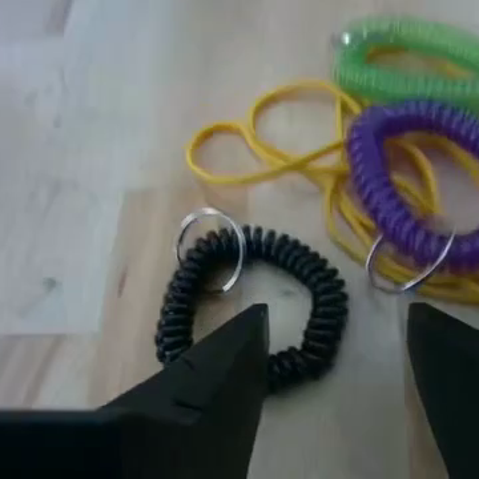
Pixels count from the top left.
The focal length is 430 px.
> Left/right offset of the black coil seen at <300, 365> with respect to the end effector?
1 cm left
